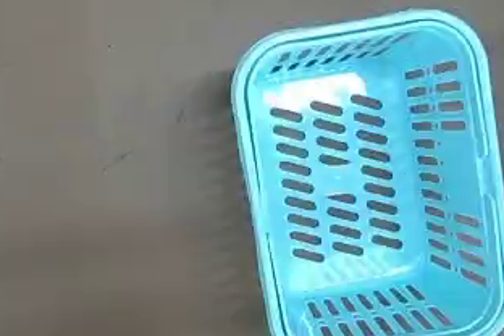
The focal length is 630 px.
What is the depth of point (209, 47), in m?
0.63
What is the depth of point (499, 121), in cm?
64.2
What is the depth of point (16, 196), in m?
0.63
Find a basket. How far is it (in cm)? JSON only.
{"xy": [372, 189], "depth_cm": 63.9}
